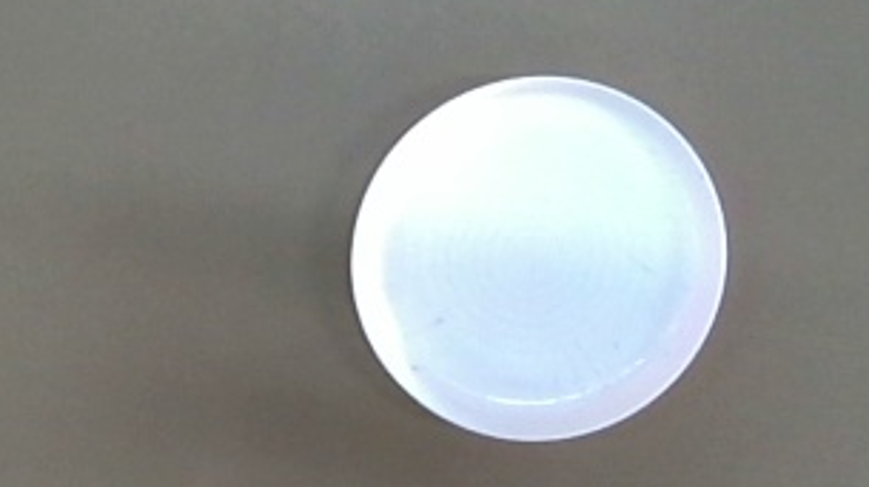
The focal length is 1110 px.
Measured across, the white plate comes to 7 in.
